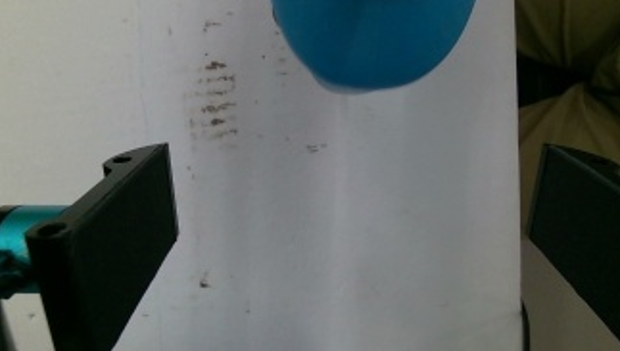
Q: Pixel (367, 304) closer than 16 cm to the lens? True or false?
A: False.
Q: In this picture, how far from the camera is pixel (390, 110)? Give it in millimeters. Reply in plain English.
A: Pixel (390, 110) lies at roughly 329 mm from the camera.
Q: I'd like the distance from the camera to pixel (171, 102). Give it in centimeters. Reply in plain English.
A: Along the camera's viewing axis, pixel (171, 102) is 34.2 cm out.
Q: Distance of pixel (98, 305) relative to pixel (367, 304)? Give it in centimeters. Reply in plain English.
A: Between pixel (367, 304) and pixel (98, 305), the distance is 29.3 cm.
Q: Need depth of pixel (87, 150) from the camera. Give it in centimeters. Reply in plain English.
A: Pixel (87, 150) is at a depth of 35.1 cm.
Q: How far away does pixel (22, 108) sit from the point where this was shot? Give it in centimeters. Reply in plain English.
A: In camera coordinates, pixel (22, 108) has a depth of 35.3 cm.
